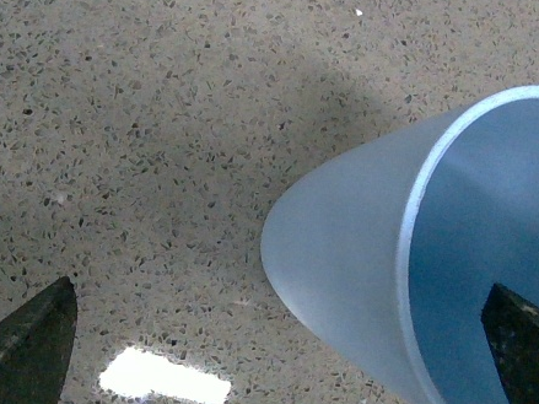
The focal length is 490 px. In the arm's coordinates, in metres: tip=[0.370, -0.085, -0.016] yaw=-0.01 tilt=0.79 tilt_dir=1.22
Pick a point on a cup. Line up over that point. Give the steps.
Cup: pixel (368, 264)
Where the gripper would land: (184, 303)
Gap right in the picture ≈ 0.013 m
Gap up in the picture ≈ 0.007 m
Picture right, in the arm's axes = (cos(yaw), sin(yaw)) = (cos(-0.01), sin(-0.01)) = (1.000, -0.010)
Picture up, in the arm's axes = (-sin(yaw), cos(yaw)) = (0.010, 1.000)
Move = gap right × picture right + gap up × picture up = 0.013 × (1.000, -0.010) + 0.007 × (0.010, 1.000) = (0.013, 0.007) m
Target = tip + move = (0.370, -0.085) + (0.013, 0.007) = (0.383, -0.078) m
Distance to move = √(0.013² + 0.007²) = 0.015 m
Already lined up (within 0.02 m)? 0.015 < 0.02, so yes
